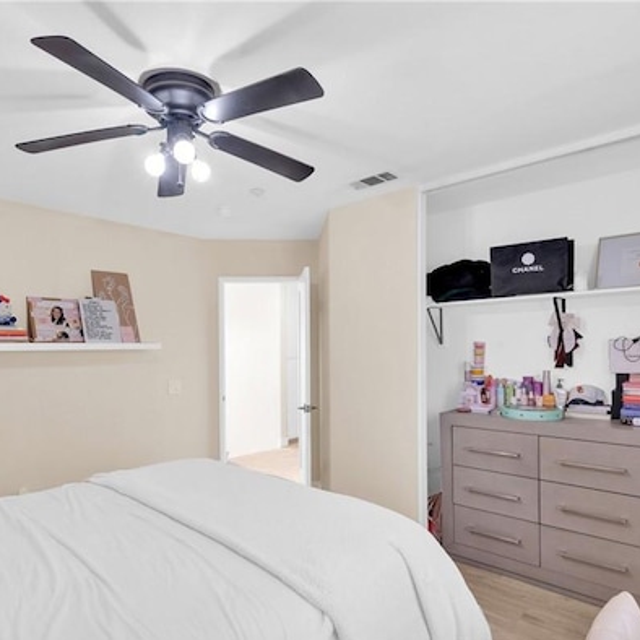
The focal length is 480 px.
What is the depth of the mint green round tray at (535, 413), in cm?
277.7
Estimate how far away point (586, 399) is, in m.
2.844
